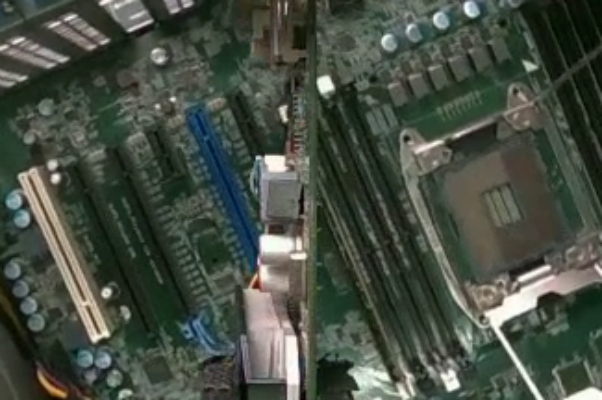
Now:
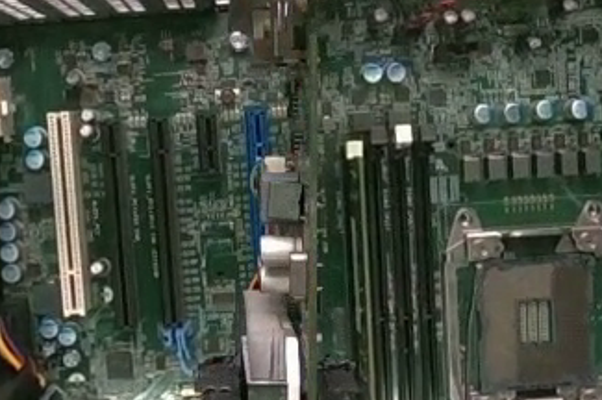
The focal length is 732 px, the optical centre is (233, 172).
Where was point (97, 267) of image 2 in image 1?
[107, 292]
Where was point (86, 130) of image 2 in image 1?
[56, 178]
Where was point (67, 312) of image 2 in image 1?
[94, 338]
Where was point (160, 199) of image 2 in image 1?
[140, 214]
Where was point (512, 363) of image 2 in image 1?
[495, 249]
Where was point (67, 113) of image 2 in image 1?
[35, 169]
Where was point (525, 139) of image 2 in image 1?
[435, 52]
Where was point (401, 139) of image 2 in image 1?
[325, 89]
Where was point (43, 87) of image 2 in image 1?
[8, 155]
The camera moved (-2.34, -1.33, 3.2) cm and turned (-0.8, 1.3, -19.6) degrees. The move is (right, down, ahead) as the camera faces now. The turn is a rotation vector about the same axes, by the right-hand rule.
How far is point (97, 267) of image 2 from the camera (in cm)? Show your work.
Same point in image 1: (107, 292)
Lens distortion: small
Without the rotation = (107, 292) rotated by (0.8, -1.3, 19.6) degrees = (59, 230)
Disparity in x = 59 - 97 = -38 px
Pixels from centre = 59 - 233 = -174 px
Depth = (focal length * move right - pixels from centre * move ahead) / disparity = (732 * (-2.34) - (-174) * 3.2) / (-38) = (-1712.88 - (-556.8)) / (-38) = -1156.08 / (-38) = 30.4 cm
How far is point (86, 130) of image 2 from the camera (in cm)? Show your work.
Same point in image 1: (56, 178)
Lens distortion: small
Without the rotation = (56, 178) rotated by (0.8, -1.3, 19.6) degrees = (49, 105)
Disparity in x = 49 - 86 = -37 px
Pixels from centre = 49 - 233 = -184 px
Depth = (focal length * move right - pixels from centre * move ahead) / disparity = (732 * (-2.34) - (-184) * 3.2) / (-37) = (-1712.88 - (-588.8)) / (-37) = -1124.08 / (-37) = 30.4 cm
